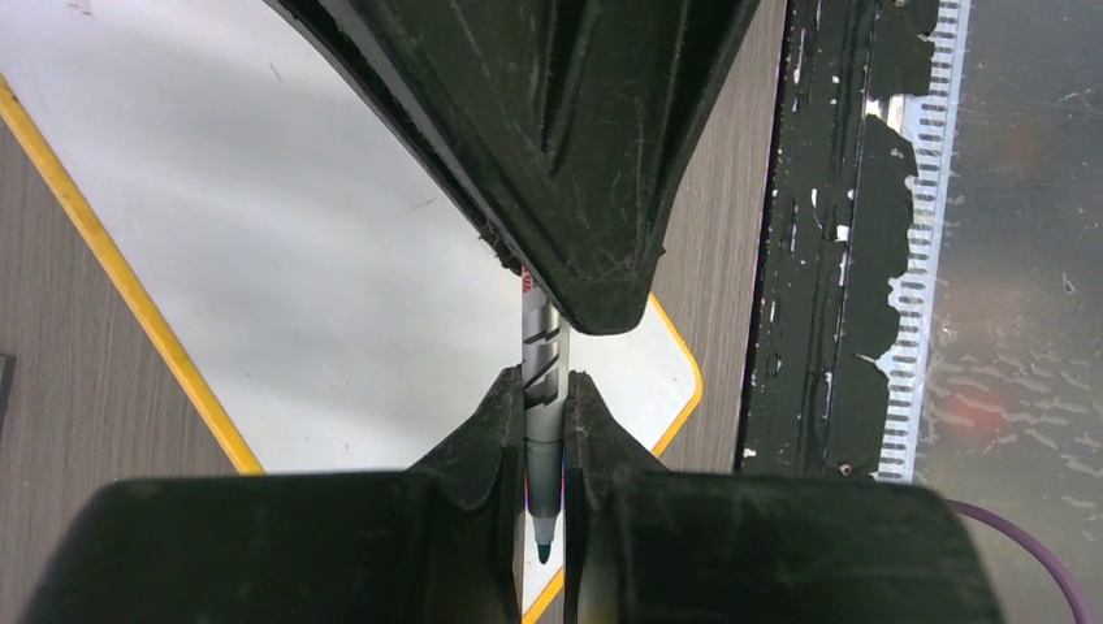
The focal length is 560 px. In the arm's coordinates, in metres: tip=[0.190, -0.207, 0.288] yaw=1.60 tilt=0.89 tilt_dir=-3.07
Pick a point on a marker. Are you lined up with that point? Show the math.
Marker: pixel (545, 332)
Going straight down, the gripper lands at: (541, 382)
Offset right in the image ≈ 0.003 m
Offset up in the image ≈ 0.014 m
Image right, in the arm's axes = (cos(yaw), sin(yaw)) = (cos(1.60), sin(1.60)) = (-0.029, 1.000)
Image up, in the arm's axes = (-sin(yaw), cos(yaw)) = (-1.000, -0.029)
Move = offset right × image right + offset up × image up = 0.003 × (-0.029, 1.000) + 0.014 × (-1.000, -0.029) = (-0.014, 0.003) m
Goal = tip + move = (0.190, -0.207) + (-0.014, 0.003) = (0.176, -0.204) m
Length of the move = √((-0.014)² + 0.003²) = 0.014 m
Lined up (within 0.02 m)? 0.014 < 0.02, so yes
